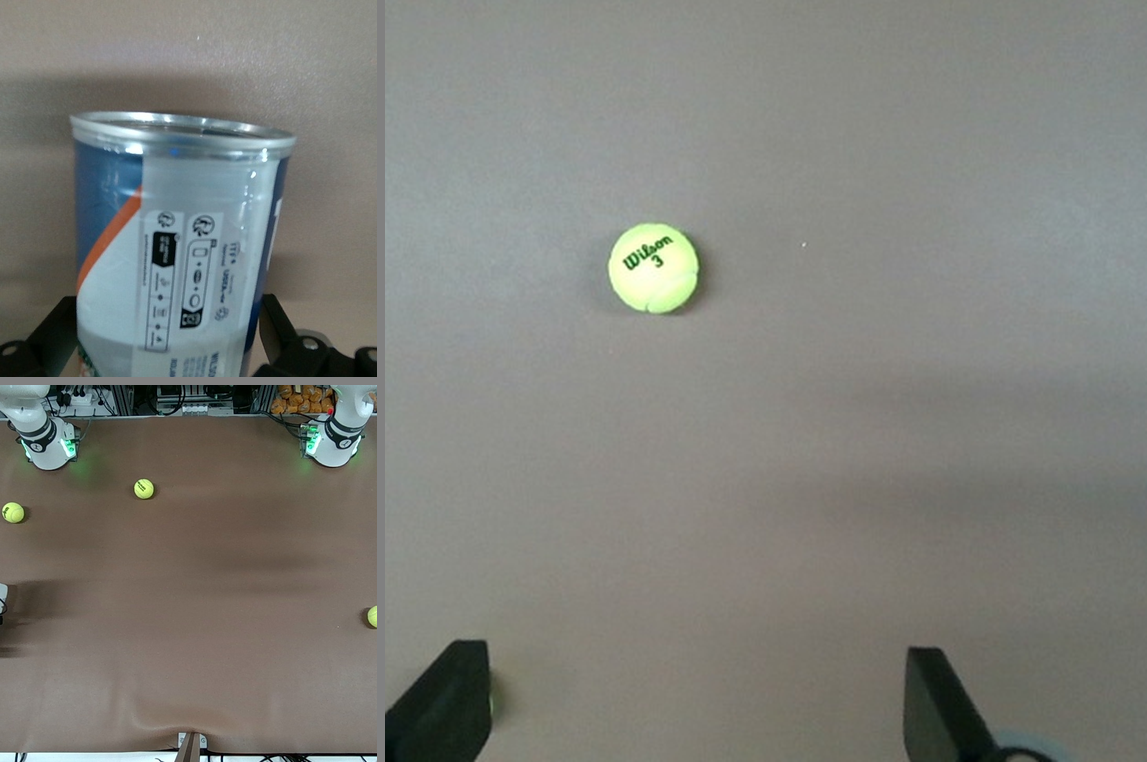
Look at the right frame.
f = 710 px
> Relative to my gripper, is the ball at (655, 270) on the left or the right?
Left.
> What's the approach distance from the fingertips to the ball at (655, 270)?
14.8 in.
